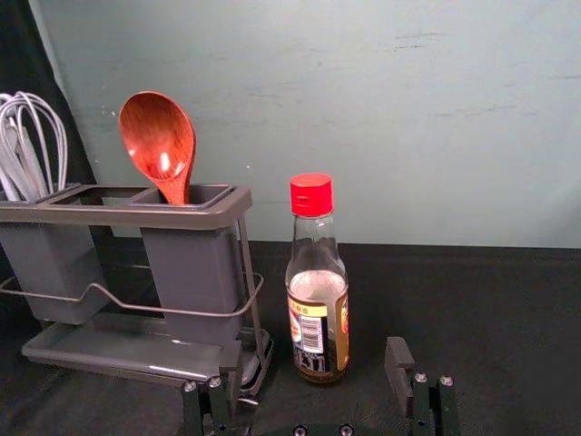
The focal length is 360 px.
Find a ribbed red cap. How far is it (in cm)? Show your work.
Pixel: (310, 194)
Endpoints: (291, 196), (332, 194)
Span in the image = sqrt((332 - 291)^2 + (196 - 194)^2) = 41 px
Actual span: about 2.8 cm
Depth = focal length * actual span / span in the image = 360 * 2.8 / 41 = 24.6 cm
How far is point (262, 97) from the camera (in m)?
0.76
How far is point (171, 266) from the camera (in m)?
0.26
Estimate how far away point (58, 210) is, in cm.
25.7
